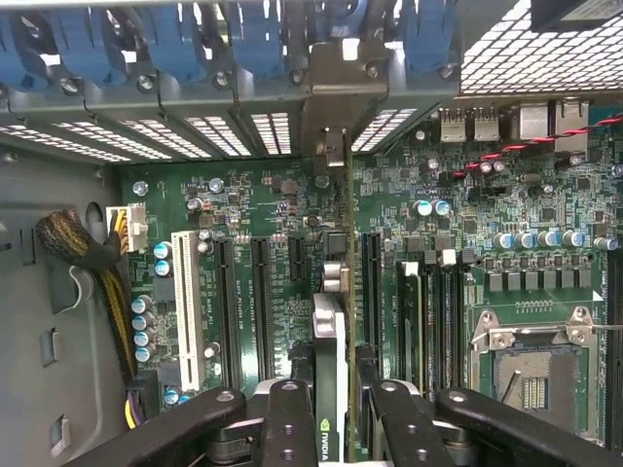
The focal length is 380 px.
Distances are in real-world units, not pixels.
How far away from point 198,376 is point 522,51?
0.206 meters

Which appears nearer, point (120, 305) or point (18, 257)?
point (18, 257)

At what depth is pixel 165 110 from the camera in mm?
108

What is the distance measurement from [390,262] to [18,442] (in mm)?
180

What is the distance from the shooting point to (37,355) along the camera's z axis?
0.148 meters

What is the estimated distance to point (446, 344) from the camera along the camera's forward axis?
219 mm

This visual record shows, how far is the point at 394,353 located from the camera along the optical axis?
0.718 ft

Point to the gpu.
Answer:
(331,321)

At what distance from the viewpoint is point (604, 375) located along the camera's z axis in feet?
0.736

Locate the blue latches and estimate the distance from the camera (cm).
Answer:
[195,39], 9.0 cm

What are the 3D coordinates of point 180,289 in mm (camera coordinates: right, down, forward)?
(-69, 27, 202)

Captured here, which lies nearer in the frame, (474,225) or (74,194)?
(74,194)

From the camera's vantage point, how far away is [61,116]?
109 millimetres

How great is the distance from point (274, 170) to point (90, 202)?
0.311 feet

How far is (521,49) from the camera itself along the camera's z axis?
12.7 centimetres

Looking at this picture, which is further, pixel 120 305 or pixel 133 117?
pixel 120 305

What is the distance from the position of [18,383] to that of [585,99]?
0.273 meters

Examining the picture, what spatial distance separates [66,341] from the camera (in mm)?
167

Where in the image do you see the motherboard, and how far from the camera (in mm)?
(243, 195), 212 mm

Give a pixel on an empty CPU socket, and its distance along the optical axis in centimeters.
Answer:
(531, 375), 22.2 centimeters

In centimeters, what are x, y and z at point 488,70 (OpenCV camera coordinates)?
(6.8, -6.4, 14.5)
